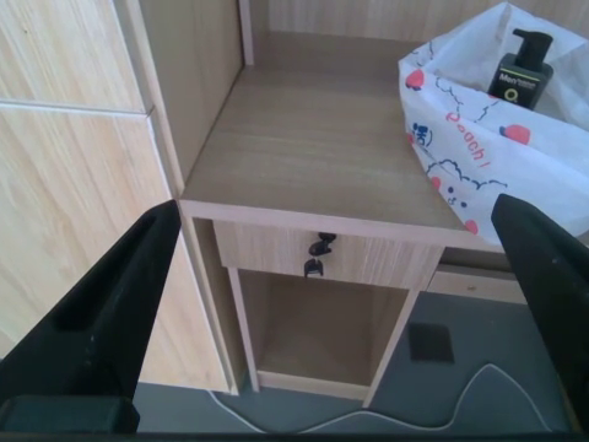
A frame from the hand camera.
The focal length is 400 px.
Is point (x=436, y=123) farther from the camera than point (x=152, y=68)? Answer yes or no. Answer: Yes
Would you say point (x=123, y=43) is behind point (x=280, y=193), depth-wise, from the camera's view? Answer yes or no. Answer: No
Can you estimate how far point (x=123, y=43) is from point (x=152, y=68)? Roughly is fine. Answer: 35 mm
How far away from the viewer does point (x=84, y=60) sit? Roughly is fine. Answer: 348 mm
